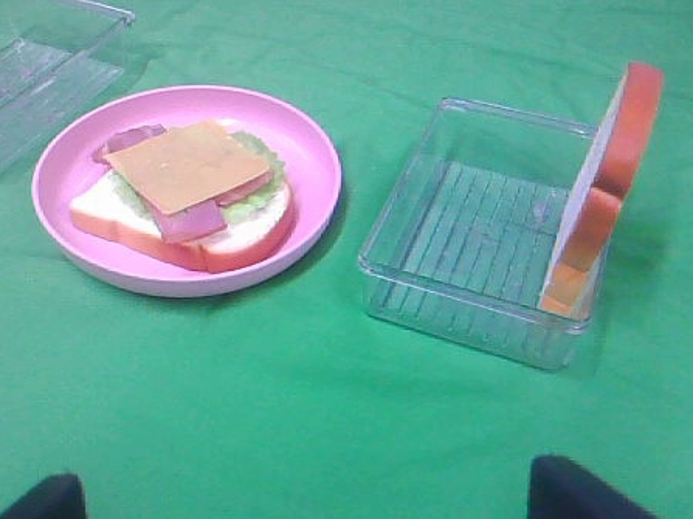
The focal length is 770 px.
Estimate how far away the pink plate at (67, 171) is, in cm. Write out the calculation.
Physical span ≈ 20.1 cm
Edge pixels: (33, 191), (338, 191)
Span in the image = 338 - 33 = 305 px
Depth = focal length · physical span / span in the image = 770 · 20.1 / 305 = 50.7 cm
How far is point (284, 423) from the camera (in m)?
0.424
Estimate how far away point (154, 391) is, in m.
0.439
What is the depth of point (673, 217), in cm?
53.8
